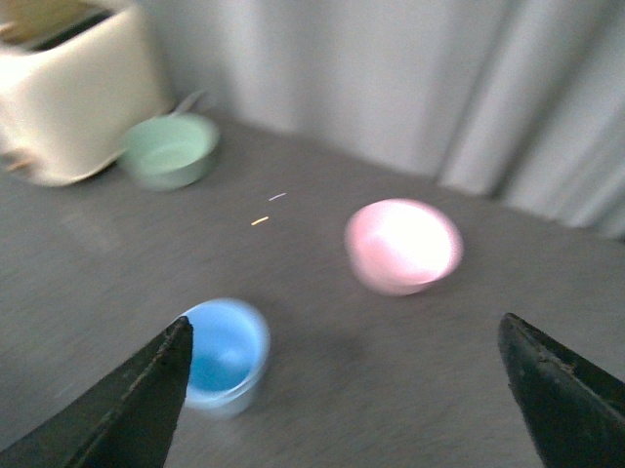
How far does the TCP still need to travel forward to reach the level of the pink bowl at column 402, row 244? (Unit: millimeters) Approx. 344 millimeters.
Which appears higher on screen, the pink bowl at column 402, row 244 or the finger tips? The pink bowl at column 402, row 244 is higher in the 2D image.
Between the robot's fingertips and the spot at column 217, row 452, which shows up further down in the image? The spot at column 217, row 452 is further down in the image.
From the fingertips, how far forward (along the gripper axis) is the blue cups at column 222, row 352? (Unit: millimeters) I'd say 174 millimeters.
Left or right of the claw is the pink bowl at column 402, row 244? It's right for the pink bowl at column 402, row 244.
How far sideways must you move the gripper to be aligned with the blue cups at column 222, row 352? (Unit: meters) From here, 0.090 meters to the left.
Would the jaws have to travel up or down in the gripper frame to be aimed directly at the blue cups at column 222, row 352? You'd move down.
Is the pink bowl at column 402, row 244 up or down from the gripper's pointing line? It's down.
